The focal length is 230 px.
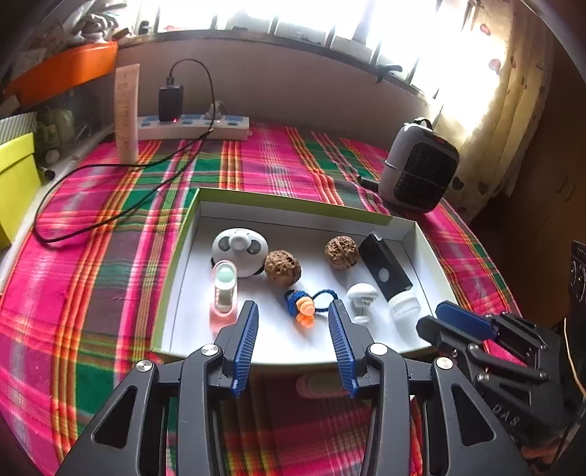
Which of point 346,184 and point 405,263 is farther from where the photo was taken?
point 346,184

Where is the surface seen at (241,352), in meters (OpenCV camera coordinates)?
(-0.020, 0.040, 0.080)

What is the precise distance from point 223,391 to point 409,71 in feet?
2.57

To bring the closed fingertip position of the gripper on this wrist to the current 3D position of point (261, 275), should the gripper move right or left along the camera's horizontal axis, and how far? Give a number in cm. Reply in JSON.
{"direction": "left", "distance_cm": 2.5}

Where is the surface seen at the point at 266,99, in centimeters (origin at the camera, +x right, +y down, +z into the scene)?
(-6.2, -35.2, 44.5)

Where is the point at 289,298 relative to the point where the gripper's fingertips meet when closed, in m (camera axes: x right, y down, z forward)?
(-0.003, 0.002, 0.037)

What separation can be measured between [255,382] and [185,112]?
54.2 centimetres

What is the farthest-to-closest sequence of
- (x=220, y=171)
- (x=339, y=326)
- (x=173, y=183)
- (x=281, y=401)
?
(x=220, y=171) → (x=173, y=183) → (x=281, y=401) → (x=339, y=326)

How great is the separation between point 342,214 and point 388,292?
0.291 feet

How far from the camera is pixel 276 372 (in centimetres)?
11.9

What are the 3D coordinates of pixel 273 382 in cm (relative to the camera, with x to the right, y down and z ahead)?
(-1.3, 8.8, 12.9)

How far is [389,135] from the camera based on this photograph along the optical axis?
577mm

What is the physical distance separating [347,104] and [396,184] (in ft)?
1.14

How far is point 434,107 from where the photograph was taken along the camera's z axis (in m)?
0.51

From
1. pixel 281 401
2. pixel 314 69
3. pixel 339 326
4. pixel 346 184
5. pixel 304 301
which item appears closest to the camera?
pixel 339 326

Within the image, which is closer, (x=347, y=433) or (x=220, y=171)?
(x=347, y=433)

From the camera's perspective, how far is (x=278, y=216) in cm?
21.8

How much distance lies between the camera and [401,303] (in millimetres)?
170

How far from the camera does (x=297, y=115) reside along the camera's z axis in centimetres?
49.0

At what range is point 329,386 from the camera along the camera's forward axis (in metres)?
0.12

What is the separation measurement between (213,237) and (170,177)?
123mm

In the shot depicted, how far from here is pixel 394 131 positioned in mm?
569

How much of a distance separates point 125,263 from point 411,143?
35.3 cm

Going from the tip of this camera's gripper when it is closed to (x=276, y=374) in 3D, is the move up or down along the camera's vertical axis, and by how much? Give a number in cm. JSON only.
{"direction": "down", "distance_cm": 4.1}

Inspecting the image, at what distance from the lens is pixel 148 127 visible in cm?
29.2

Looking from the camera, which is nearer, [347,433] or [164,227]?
[347,433]

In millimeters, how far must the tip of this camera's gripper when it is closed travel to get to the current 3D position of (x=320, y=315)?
49
